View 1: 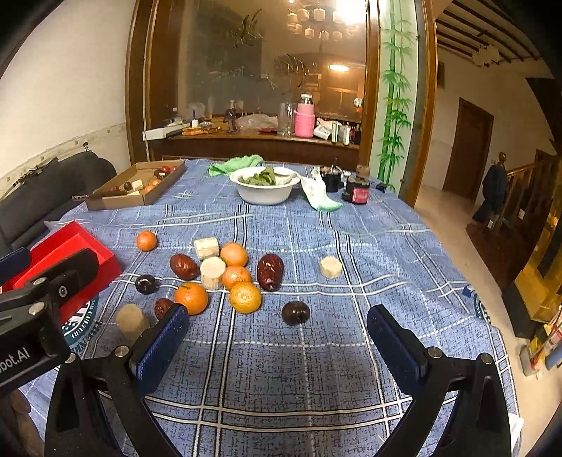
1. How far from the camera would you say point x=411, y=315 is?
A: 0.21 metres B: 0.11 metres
A
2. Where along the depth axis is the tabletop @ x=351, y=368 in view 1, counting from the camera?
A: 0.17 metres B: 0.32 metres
A
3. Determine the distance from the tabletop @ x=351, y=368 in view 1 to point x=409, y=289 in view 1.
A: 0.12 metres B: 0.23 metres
A
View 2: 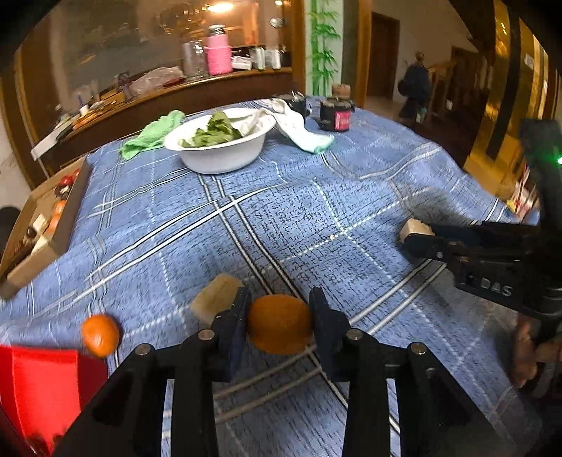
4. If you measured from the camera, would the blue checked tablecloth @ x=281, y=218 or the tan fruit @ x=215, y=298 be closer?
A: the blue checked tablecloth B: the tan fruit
B
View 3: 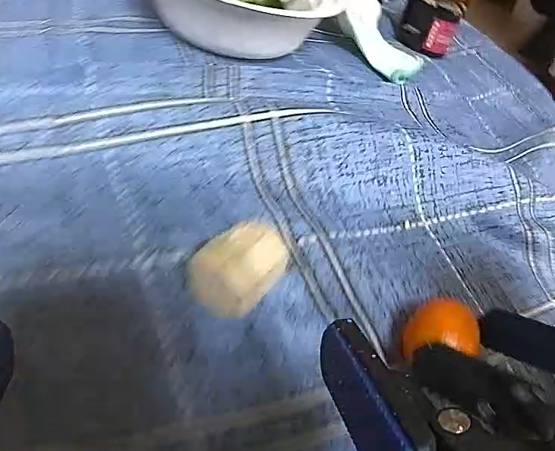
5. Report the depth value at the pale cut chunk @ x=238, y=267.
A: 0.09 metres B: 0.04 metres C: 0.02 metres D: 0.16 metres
D
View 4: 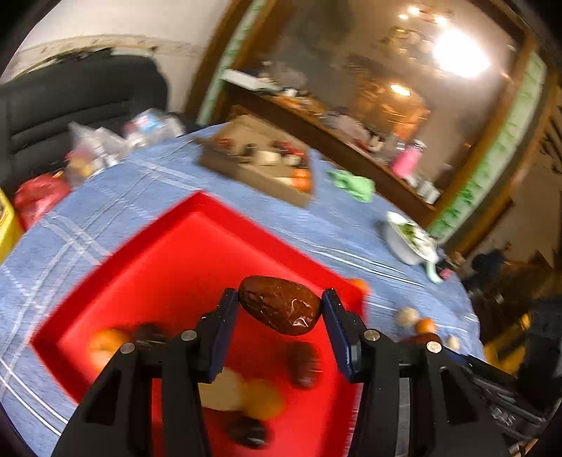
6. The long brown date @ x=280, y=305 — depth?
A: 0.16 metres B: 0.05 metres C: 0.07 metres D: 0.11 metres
D
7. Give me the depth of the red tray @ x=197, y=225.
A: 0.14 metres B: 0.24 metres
B
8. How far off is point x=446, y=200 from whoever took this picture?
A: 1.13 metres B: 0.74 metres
B
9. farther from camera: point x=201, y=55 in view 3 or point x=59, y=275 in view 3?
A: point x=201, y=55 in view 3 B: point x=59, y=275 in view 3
A
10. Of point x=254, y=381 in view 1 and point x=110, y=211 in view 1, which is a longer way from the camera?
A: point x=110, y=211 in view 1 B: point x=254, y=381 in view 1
A
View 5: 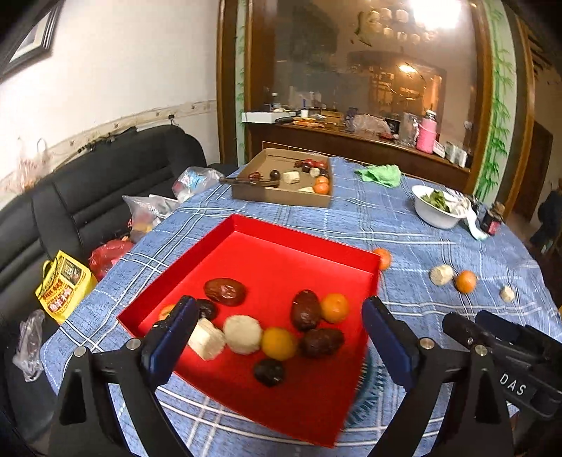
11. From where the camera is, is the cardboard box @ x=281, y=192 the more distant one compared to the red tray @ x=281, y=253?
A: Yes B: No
A
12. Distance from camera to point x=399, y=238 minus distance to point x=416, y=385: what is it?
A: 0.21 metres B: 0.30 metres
B
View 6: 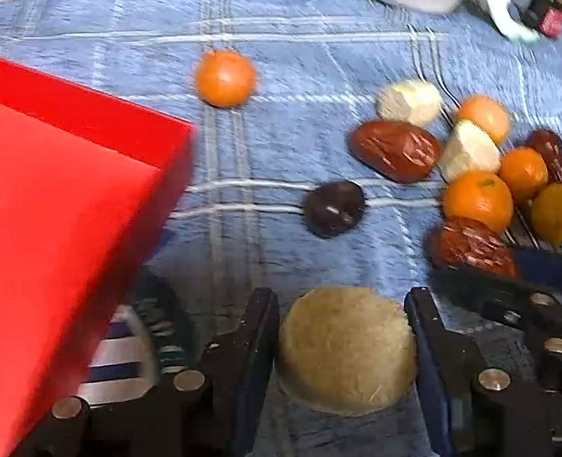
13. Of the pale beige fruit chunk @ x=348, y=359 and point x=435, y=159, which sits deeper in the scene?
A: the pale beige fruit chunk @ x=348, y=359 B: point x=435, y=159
B
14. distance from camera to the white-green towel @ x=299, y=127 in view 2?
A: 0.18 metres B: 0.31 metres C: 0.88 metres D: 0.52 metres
B
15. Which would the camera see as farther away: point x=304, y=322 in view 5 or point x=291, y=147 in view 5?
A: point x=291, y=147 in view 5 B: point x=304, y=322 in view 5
A
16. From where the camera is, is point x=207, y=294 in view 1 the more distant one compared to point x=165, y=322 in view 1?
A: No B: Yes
B
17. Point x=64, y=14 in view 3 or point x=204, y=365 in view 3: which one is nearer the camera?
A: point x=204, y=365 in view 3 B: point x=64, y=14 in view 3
A
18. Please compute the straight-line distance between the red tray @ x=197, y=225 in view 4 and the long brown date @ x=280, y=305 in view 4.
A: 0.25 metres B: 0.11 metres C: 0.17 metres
C
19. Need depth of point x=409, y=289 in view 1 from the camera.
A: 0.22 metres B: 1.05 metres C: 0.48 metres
A
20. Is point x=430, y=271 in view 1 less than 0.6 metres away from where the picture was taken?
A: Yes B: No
A
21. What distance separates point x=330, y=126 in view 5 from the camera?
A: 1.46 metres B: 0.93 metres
B
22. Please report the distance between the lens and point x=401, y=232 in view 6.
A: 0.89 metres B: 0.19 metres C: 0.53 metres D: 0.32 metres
B
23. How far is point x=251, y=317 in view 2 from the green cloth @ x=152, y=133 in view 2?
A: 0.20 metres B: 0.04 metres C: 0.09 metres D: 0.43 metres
D
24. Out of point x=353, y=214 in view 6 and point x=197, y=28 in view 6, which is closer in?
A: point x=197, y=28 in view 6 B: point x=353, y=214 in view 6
B
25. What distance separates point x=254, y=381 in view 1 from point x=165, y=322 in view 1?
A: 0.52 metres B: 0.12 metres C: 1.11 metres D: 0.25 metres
B
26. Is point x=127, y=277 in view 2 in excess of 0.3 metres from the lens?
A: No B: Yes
A
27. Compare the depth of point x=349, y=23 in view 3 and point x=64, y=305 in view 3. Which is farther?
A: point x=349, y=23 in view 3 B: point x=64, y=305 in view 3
A
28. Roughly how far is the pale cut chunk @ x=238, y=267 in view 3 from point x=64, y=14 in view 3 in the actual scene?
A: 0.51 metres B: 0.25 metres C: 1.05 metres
B
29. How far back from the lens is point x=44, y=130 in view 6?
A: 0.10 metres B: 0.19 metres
B
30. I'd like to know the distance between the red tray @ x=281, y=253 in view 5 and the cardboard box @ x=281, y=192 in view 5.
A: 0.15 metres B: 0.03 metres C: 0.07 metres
A
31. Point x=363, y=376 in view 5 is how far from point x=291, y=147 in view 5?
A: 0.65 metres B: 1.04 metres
B
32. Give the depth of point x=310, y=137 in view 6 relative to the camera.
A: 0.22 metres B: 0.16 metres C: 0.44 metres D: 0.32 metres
A
